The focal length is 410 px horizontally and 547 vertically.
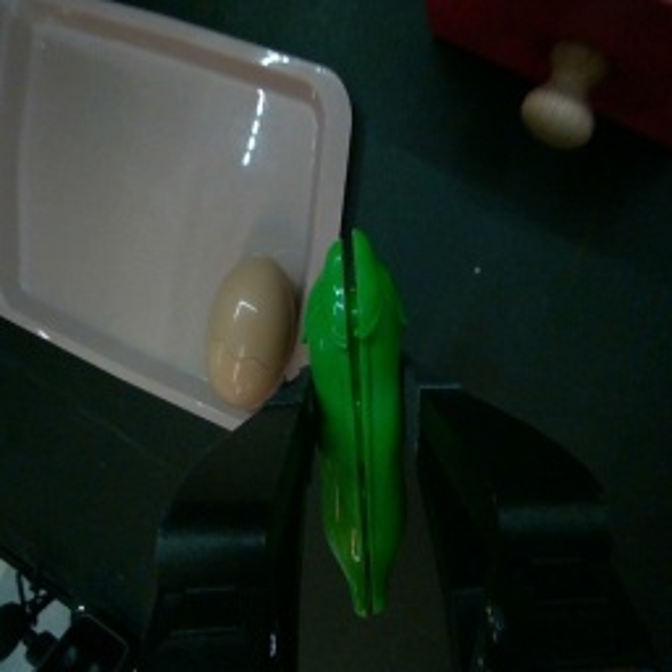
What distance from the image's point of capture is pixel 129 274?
251mm

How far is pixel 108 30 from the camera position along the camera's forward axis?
0.758 ft

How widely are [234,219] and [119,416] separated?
13.0 cm

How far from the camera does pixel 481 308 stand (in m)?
0.203

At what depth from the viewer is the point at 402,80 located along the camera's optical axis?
0.201 meters

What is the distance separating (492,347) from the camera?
0.203m

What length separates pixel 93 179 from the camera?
0.825ft

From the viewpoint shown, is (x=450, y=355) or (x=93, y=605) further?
(x=93, y=605)

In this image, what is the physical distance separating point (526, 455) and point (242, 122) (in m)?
0.195

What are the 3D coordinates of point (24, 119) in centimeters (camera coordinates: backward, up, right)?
(-25.8, 10.2, -19.8)

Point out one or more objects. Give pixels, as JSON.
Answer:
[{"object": "pea", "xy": [350, 316]}]

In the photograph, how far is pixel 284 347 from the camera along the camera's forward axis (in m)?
0.202

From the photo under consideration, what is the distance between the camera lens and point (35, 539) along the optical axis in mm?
305

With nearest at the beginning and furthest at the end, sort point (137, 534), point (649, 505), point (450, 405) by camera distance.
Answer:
1. point (450, 405)
2. point (649, 505)
3. point (137, 534)

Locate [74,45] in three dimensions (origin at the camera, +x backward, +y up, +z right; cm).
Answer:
(-24.3, 12.9, -15.7)

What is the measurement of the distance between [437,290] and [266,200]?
0.097 m

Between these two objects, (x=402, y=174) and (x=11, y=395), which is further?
(x=11, y=395)

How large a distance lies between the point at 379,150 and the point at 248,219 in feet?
0.249
